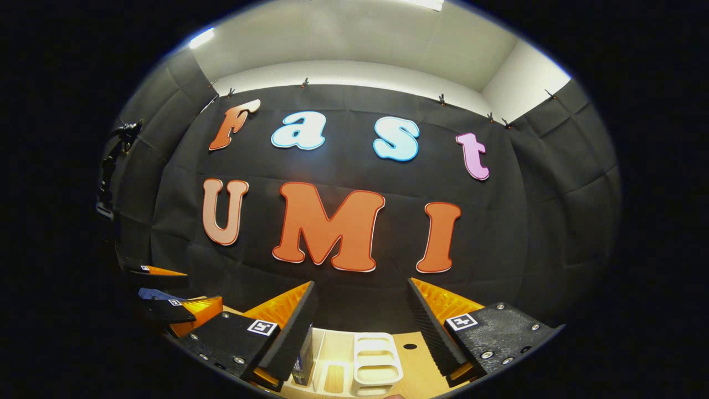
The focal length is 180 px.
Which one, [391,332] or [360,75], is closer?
[391,332]

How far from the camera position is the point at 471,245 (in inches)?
23.42

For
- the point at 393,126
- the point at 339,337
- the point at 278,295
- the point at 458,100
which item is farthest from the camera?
the point at 458,100

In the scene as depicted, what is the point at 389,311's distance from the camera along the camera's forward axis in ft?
1.876

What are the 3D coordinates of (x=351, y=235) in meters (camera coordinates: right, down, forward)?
(-0.015, 0.114, 0.572)

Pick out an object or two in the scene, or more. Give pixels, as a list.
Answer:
- black clamp-like fitting [111,160]
- book [303,354]
- white rack [378,360]

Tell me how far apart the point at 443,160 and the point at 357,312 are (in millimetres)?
766

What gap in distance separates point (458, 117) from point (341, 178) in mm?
747

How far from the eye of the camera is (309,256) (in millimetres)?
561

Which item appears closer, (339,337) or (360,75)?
(339,337)

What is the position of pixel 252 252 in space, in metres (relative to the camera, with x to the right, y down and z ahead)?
(-0.379, 0.199, 0.550)

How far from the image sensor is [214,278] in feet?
1.644

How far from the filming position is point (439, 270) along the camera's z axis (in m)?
0.574

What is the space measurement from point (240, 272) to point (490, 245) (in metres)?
1.064

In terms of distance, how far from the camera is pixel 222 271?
1.721 ft

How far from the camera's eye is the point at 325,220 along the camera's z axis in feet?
1.882

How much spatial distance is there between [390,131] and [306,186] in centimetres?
41.9

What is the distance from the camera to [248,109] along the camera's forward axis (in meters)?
0.650
